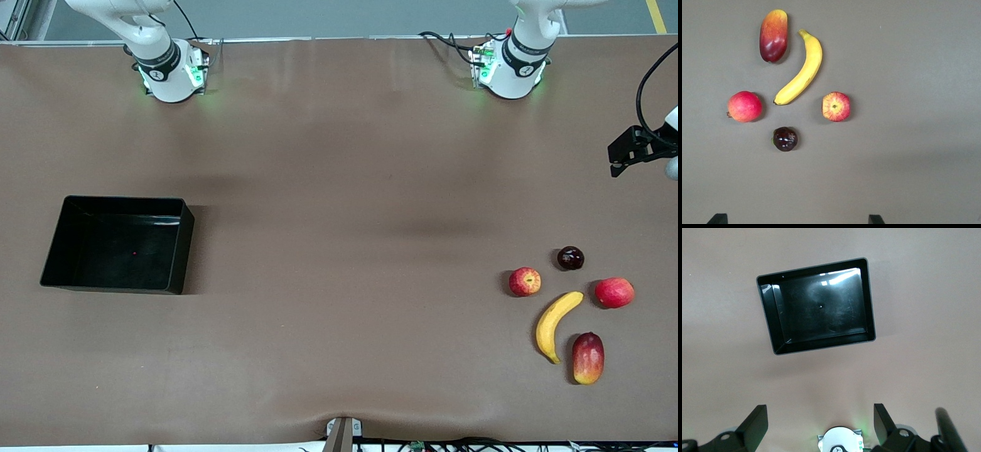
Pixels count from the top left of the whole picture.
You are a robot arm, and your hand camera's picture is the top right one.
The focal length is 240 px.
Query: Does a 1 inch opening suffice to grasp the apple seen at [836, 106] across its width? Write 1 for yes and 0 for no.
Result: 0
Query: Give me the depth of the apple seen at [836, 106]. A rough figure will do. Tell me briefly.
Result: About 21 inches.
